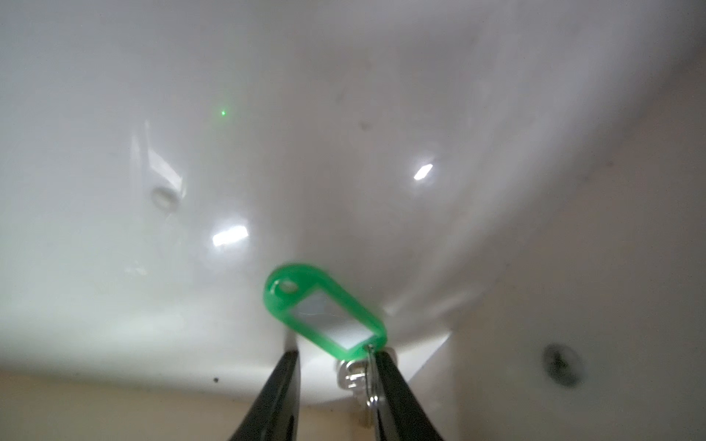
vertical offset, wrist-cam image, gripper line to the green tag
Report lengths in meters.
up 0.015 m
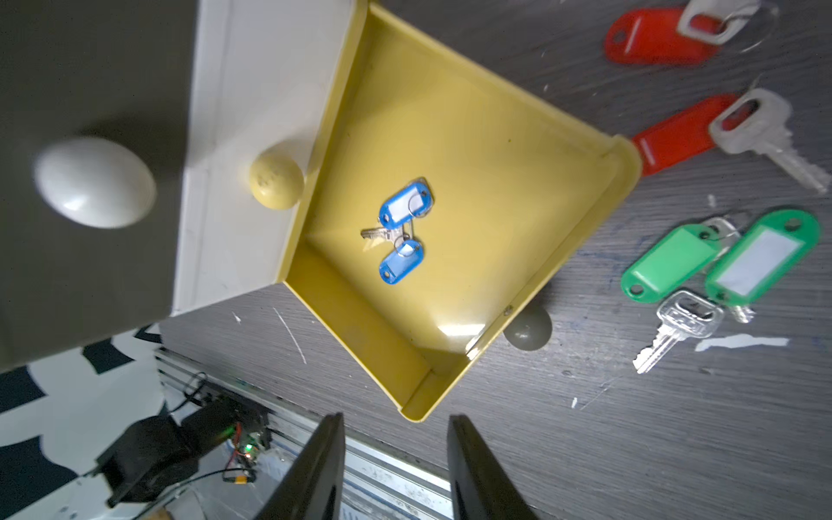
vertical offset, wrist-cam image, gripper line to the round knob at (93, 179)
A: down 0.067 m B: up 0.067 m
B
